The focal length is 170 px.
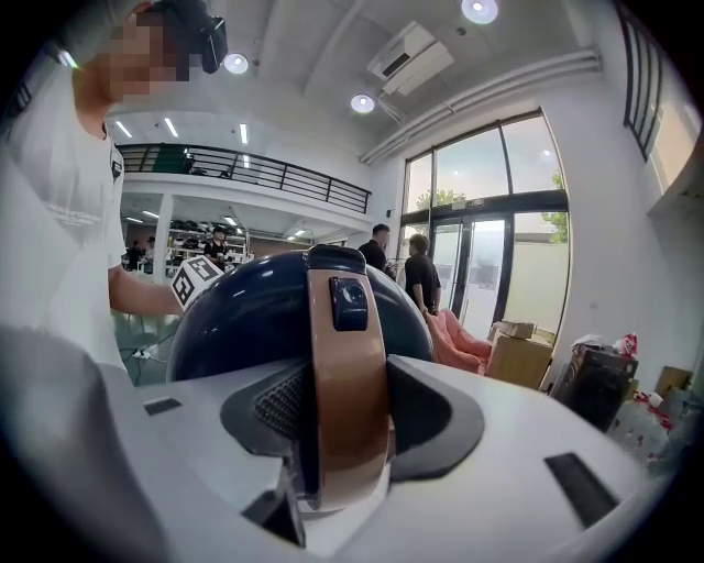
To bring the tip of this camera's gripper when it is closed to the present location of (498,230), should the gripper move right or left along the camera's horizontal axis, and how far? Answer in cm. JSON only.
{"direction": "right", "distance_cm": 245.0}

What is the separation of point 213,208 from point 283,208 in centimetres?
230.3

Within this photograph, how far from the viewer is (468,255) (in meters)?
2.660

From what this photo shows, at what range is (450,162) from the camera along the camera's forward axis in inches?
116.97

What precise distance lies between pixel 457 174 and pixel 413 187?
4.096 ft

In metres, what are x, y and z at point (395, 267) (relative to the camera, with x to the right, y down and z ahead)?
(1.021, -0.206, 3.850)

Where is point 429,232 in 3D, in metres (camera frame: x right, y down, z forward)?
(1.681, -0.954, 3.372)

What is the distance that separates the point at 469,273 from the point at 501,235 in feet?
2.771

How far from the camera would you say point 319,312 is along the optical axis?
0.259 feet

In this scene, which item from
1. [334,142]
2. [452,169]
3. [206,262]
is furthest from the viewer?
[334,142]

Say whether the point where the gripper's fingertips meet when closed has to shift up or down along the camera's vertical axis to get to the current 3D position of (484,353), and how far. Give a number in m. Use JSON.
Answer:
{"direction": "down", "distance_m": 0.785}

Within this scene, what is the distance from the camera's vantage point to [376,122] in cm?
396.2

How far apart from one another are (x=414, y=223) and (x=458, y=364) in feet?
10.920

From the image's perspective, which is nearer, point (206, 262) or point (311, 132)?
point (206, 262)

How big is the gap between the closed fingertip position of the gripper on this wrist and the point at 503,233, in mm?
3291

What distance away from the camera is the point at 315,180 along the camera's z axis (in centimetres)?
405.8

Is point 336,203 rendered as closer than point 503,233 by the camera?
No

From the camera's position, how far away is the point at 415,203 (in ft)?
12.638

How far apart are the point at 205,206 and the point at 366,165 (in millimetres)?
5029

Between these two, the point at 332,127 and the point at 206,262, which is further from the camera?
the point at 332,127

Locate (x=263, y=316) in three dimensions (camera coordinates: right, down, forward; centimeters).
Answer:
(-4.7, 2.1, 8.1)

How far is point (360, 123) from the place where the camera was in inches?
161.16

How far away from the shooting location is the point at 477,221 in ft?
8.263

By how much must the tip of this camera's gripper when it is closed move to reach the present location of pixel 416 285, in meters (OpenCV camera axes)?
(0.652, 0.036, 1.505)

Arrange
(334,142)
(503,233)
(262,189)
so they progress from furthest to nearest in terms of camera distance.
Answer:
(334,142), (262,189), (503,233)

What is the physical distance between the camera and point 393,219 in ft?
13.337

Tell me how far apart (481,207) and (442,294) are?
178.5 centimetres
